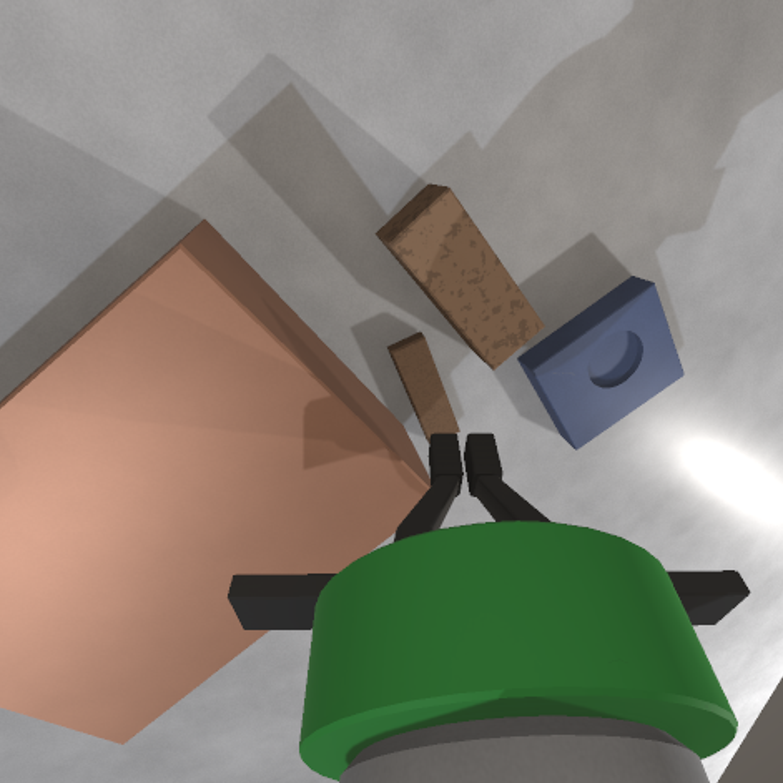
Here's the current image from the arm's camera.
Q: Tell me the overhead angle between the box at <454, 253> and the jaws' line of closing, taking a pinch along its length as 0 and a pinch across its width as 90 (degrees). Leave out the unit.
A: 50
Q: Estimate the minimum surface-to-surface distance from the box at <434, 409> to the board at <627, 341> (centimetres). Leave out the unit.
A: 3.6
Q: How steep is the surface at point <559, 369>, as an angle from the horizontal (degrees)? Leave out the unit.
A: 0
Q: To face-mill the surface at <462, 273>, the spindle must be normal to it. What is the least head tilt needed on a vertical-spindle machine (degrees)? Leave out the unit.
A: 0
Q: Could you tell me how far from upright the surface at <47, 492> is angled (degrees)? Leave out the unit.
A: 90
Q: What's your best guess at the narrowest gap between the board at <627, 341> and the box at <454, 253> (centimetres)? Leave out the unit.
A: 1.9
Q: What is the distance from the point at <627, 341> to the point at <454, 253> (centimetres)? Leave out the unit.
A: 10.0
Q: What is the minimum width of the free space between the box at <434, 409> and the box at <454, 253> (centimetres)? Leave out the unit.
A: 1.1
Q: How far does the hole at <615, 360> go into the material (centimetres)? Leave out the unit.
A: 0.3
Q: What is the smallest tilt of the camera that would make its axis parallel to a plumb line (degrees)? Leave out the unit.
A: 30
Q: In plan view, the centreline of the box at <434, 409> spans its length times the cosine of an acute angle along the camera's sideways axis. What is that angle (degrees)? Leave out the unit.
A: 69
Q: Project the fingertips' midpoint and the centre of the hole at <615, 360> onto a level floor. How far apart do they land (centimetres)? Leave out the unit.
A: 8.6
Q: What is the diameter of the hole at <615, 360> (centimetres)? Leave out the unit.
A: 2.7
